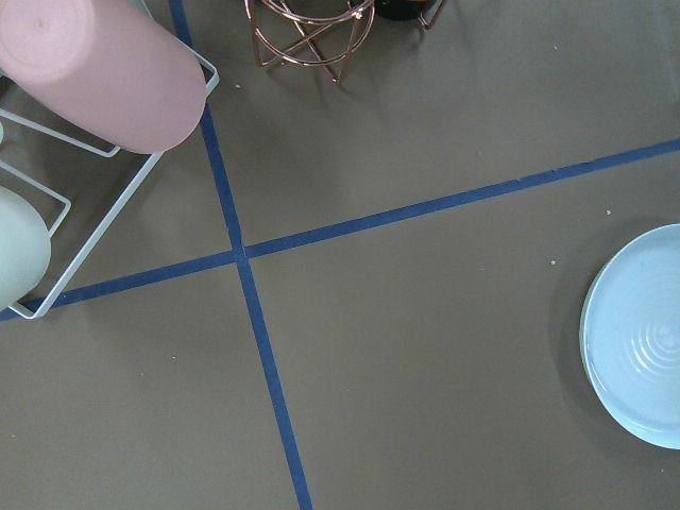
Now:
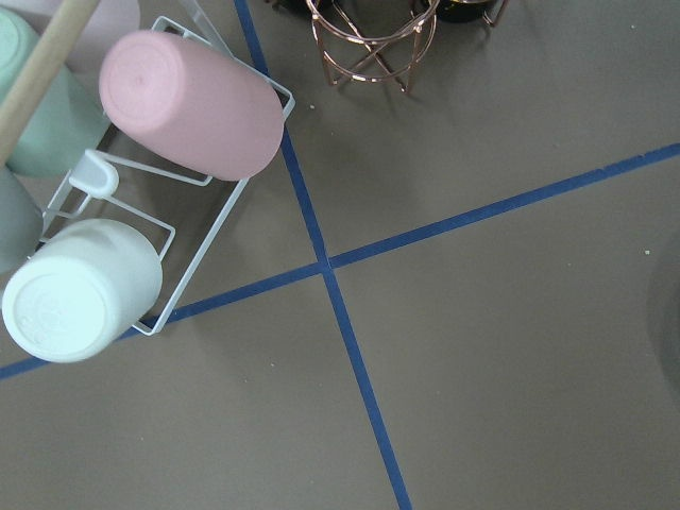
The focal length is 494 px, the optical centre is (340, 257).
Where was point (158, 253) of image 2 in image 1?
[48, 227]
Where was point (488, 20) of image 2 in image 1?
[423, 22]
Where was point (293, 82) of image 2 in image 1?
[219, 57]
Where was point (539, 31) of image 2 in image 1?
[470, 39]
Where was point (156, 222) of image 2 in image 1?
[49, 192]
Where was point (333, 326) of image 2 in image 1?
[243, 319]
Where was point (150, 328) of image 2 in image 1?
[32, 312]
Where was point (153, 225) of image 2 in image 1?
[45, 196]
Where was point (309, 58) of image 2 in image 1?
[239, 35]
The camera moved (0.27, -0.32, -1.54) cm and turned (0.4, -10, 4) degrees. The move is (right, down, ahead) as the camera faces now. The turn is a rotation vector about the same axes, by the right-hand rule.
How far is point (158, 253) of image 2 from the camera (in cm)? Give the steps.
Match in image 1: (48, 227)
Lens distortion: small
Without the rotation = (48, 227) rotated by (-0.4, 10, -4) degrees = (153, 249)
Shift in x = 153 − 158 = -5 px, too small to triangulate
Depth ≈ 40.5 cm
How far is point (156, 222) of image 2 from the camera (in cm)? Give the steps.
Match in image 1: (49, 192)
Lens distortion: small
Without the rotation = (49, 192) rotated by (-0.4, 10, -4) degrees = (152, 217)
Shift in y = 217 − 222 = -5 px, too small to triangulate
Depth ≈ 40.4 cm
